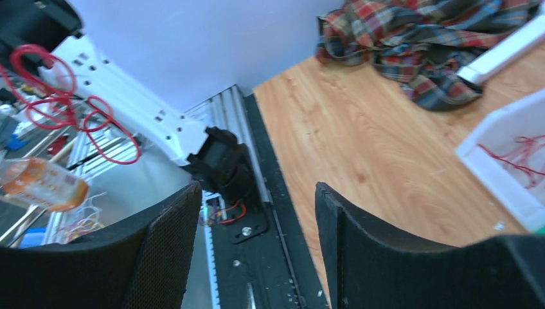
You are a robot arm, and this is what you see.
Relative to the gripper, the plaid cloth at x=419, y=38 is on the right.
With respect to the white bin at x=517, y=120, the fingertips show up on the left side of the frame.
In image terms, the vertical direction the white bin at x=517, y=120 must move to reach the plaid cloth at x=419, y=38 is up.
